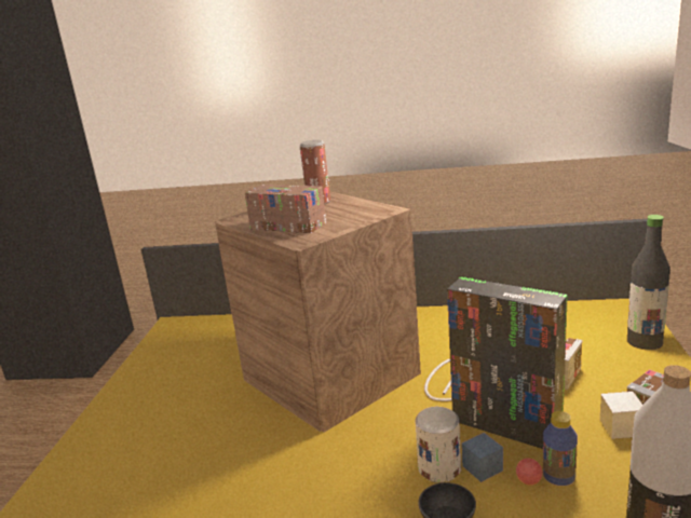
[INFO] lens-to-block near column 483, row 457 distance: 1.06 metres.
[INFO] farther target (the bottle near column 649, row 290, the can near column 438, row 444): The bottle.
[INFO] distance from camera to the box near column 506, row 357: 1.11 metres.
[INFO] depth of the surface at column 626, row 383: 1.29 metres.
